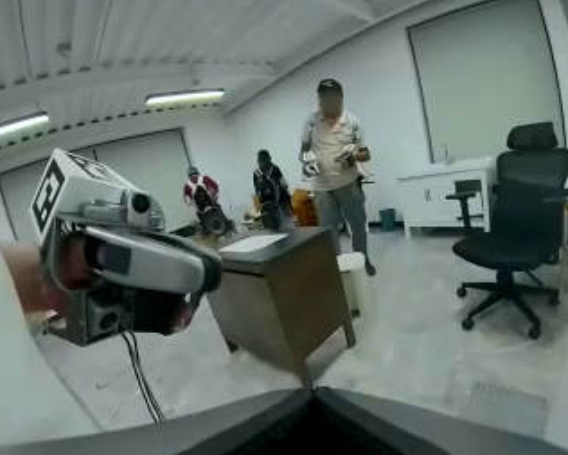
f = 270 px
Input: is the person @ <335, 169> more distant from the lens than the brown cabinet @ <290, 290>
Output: Yes
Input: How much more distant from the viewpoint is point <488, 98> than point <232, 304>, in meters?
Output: 0.99
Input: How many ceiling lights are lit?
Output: Two
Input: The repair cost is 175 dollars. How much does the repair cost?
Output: 175 dollars
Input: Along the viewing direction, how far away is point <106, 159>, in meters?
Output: 4.55
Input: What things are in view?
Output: A desk, an office chair, a white cabinet, a handheld device, ceiling lights and some people.
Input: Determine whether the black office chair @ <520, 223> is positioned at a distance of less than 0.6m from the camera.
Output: No
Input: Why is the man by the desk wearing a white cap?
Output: His cap is actually black, not white.
